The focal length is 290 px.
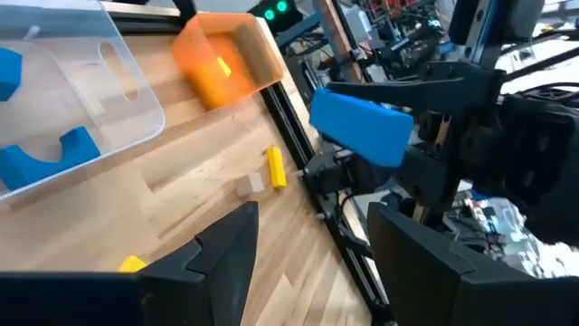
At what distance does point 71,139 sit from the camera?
25.2cm

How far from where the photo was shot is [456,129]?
0.631ft

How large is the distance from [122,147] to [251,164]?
21.7 centimetres

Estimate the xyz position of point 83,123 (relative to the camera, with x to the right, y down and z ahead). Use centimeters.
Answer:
(-20.6, -4.2, 28.8)

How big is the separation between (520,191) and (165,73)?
0.408 m

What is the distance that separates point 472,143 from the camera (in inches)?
7.39

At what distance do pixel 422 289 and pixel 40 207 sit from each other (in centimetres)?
29.2

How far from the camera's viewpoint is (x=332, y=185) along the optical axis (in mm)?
629

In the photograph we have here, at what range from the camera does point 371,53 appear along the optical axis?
160.0 cm

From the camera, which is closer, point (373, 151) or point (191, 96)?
point (373, 151)

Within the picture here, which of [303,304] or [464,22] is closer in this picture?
[464,22]

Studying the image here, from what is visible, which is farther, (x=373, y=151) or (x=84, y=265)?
(x=84, y=265)

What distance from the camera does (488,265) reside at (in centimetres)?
6.3

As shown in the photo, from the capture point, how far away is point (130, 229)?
0.296 m

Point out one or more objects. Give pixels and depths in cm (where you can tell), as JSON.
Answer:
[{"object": "blue bar", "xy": [362, 124], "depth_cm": 15.6}, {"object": "orange tray", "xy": [227, 56]}]

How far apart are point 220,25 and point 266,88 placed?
5.93 inches

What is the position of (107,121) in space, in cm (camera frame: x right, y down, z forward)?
(-19.6, -4.7, 30.9)

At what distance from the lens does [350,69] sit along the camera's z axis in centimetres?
149.2
